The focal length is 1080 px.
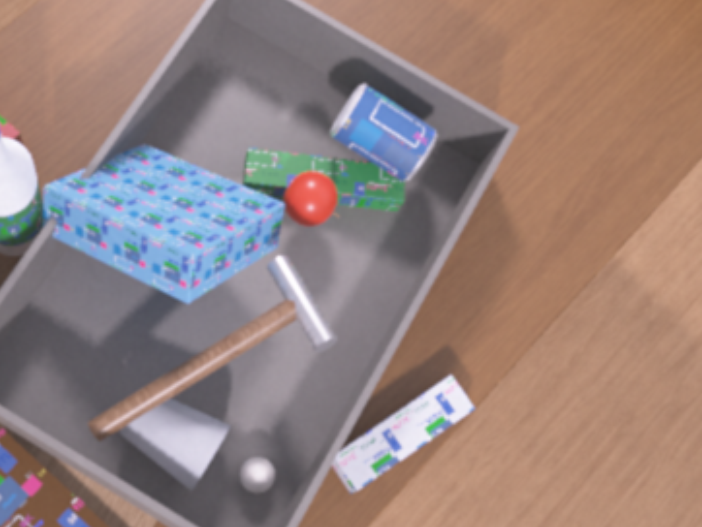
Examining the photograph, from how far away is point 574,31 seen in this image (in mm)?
1502

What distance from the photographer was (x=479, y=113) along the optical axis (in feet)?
4.29

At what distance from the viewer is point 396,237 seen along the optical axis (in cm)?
136.5

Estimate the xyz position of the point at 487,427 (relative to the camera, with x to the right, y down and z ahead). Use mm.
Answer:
(268, 322, 2161)

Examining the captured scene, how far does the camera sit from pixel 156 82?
4.059ft

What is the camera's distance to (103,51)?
1.36m

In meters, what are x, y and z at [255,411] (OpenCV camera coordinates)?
(-0.113, 0.174, 1.270)

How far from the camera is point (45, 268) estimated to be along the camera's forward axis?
1.23 m

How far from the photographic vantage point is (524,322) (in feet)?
4.49

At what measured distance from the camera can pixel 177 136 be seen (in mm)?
1348

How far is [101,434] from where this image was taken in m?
1.15

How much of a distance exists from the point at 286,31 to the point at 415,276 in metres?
0.35

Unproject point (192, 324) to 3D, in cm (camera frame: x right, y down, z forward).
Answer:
(-18.9, 7.3, 128.5)

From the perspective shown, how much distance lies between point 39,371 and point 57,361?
0.02 m
